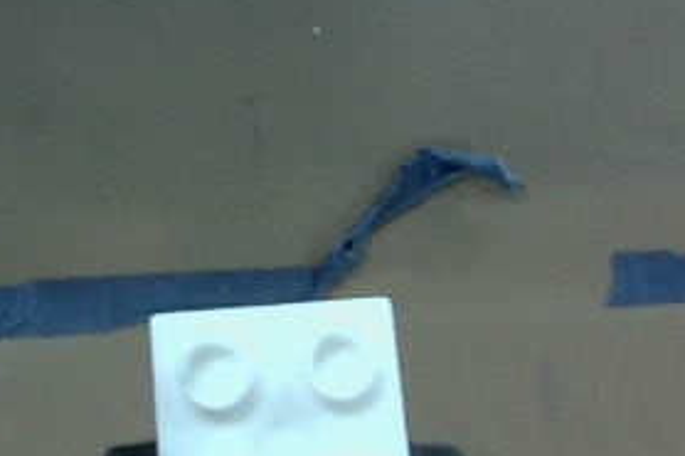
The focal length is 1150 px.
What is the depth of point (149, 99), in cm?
21.7
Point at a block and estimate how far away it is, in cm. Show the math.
Pixel: (279, 400)
Opposite edges: (157, 446), (405, 424)
Span in the image = √((405 - 157)² + (446 - 424)²) = 249 px
True span ≈ 3.2 cm
Depth = focal length × true span / span in the image = 1150 × 3.2 / 249 = 14.8 cm
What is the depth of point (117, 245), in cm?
21.0
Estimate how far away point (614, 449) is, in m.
0.210
